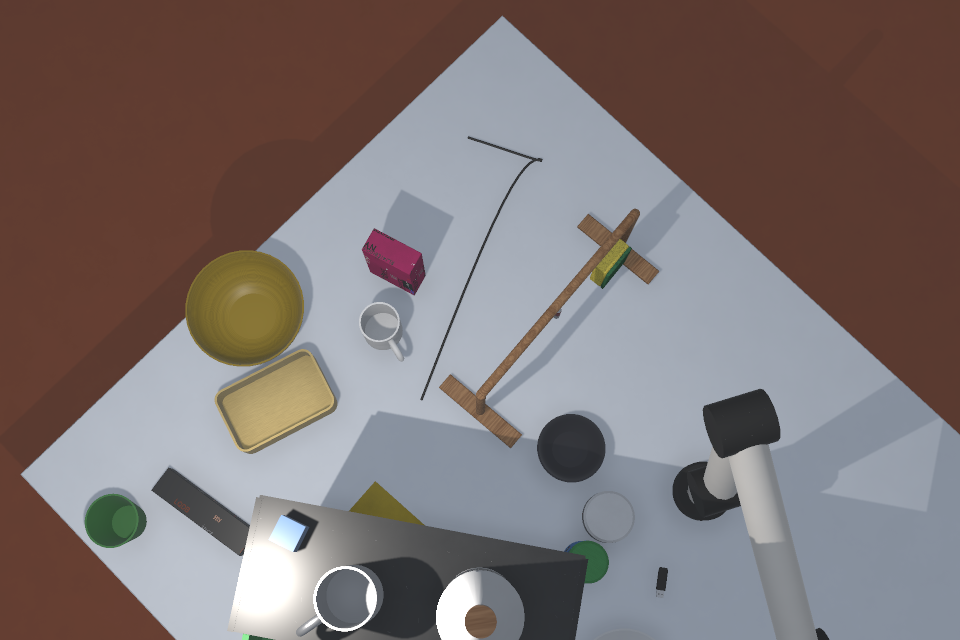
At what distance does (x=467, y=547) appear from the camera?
141.1 centimetres

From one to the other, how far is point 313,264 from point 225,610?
1.971 ft

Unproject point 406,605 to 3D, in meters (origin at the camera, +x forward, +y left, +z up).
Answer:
(1.398, 0.087, -0.339)

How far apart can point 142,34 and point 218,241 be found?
552 mm

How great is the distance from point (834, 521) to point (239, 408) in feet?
3.350

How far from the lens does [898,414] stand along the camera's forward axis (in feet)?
6.589

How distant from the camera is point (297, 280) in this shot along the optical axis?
1970 millimetres

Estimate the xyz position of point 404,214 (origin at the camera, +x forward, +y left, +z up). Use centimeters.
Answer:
(207.2, 13.3, 18.6)

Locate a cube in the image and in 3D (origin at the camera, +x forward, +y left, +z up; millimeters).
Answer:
[288, 533], at (1381, 225, -250)

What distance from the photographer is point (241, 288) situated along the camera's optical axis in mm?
2037

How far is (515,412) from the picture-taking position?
6.583 feet

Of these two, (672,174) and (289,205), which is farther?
(289,205)

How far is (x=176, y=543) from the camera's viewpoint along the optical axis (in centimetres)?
196.3

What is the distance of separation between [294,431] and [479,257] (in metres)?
0.436

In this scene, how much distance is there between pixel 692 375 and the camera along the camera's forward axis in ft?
6.626

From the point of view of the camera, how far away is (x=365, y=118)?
279.4 cm

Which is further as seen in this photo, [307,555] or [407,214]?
[407,214]

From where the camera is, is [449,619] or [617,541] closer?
[449,619]

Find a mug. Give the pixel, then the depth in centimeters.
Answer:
(345,599), 139.5 centimeters
